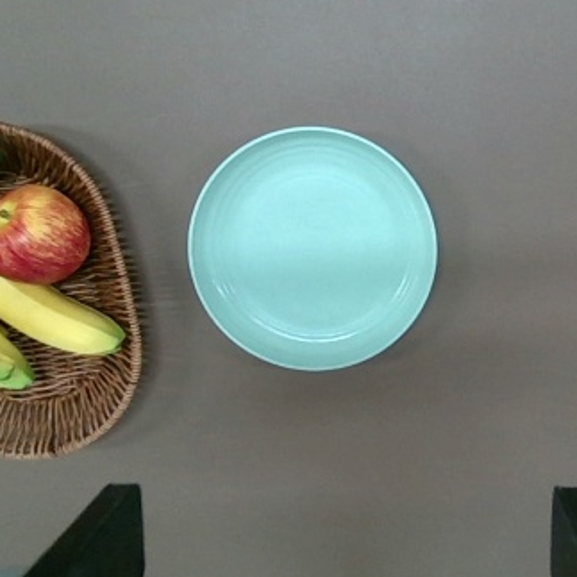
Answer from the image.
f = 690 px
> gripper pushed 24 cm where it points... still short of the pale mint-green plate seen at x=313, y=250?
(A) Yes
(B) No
(A) Yes
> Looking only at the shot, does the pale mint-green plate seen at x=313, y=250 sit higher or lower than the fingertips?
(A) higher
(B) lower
(A) higher
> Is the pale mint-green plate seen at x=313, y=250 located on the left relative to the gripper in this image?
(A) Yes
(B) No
(A) Yes
